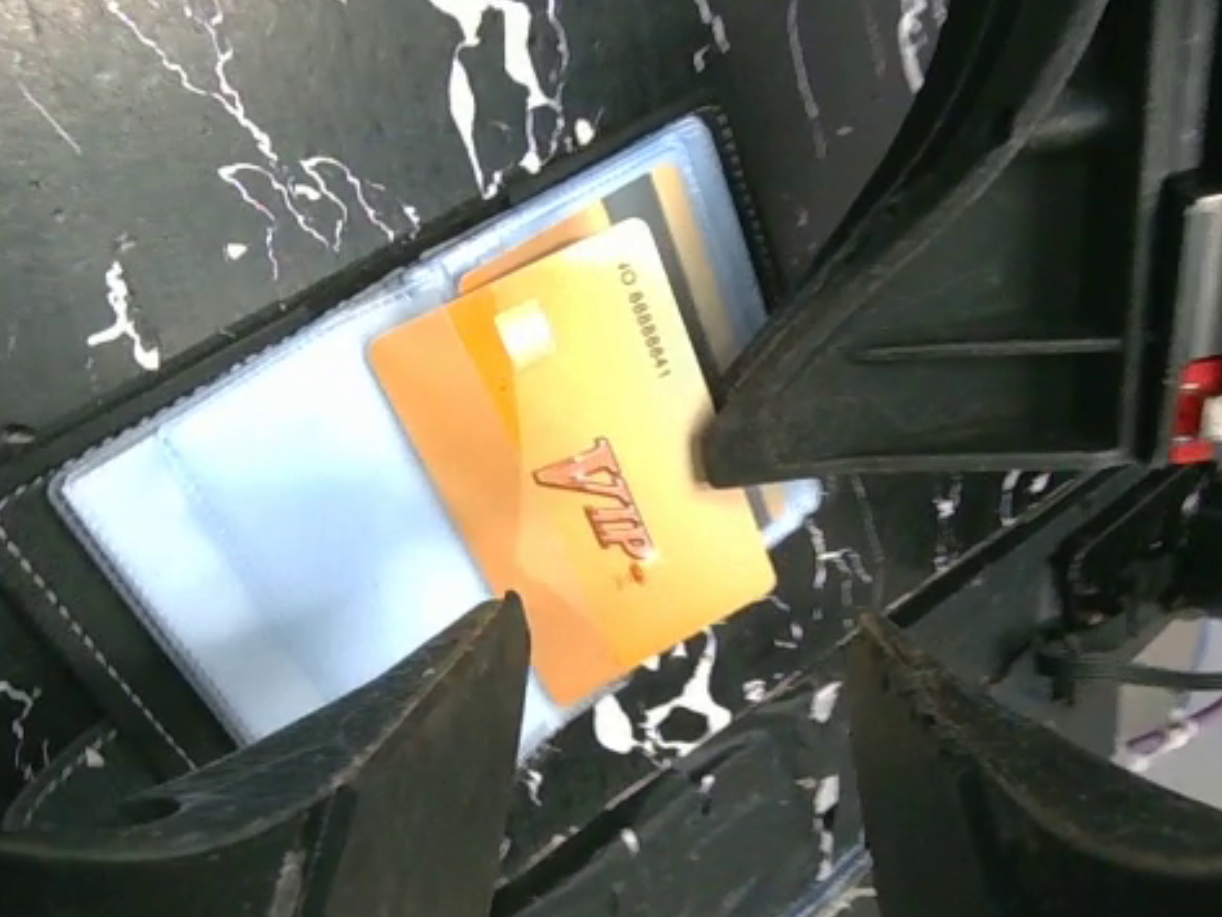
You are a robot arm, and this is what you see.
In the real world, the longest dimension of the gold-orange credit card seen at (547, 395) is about 3.2 inches.
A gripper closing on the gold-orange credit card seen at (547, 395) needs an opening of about 2.2 inches.
